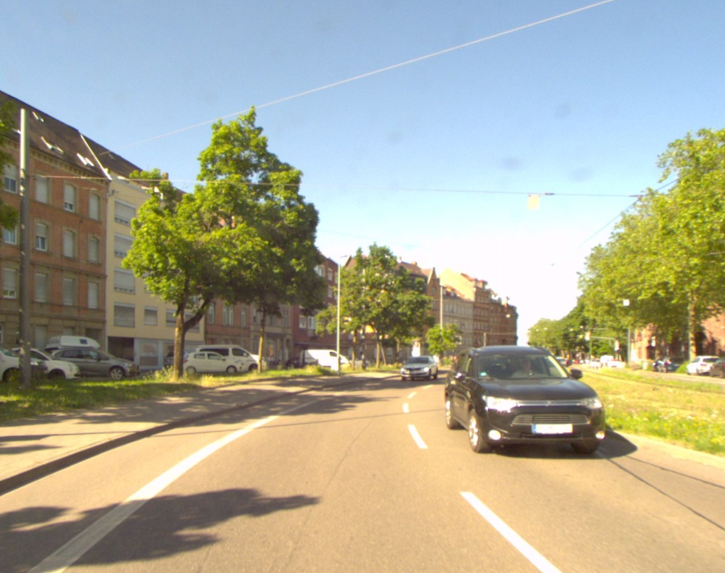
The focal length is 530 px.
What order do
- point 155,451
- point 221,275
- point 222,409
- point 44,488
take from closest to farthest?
point 44,488
point 155,451
point 222,409
point 221,275

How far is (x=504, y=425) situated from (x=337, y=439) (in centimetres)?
348

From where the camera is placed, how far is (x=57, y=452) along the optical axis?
763 centimetres

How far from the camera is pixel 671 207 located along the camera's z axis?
3866cm

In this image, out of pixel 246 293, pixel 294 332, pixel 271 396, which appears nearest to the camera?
pixel 271 396

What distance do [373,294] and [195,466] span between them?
3757cm

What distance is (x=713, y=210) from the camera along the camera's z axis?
103ft

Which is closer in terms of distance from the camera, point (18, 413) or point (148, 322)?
point (18, 413)

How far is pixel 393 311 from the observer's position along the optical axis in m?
49.3

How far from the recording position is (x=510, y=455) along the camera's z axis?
870 centimetres

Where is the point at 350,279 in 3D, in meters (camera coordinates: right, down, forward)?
(-1.43, -0.42, 45.31)

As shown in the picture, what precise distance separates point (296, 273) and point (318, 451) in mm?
15566

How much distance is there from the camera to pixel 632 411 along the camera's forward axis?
1273 centimetres

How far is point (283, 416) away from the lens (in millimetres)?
14487

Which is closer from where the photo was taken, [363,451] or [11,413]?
[363,451]

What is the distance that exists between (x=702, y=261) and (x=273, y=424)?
3251cm

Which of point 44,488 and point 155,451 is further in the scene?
point 155,451

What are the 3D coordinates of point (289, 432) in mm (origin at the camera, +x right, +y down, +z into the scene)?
(-1671, 3196, 11156)

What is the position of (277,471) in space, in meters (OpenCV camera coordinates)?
(-1.26, 2.67, 7.28)

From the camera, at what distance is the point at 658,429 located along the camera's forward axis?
10235 millimetres

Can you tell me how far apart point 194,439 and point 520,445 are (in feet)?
20.3

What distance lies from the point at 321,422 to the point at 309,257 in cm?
1388

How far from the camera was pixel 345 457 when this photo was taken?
327 inches
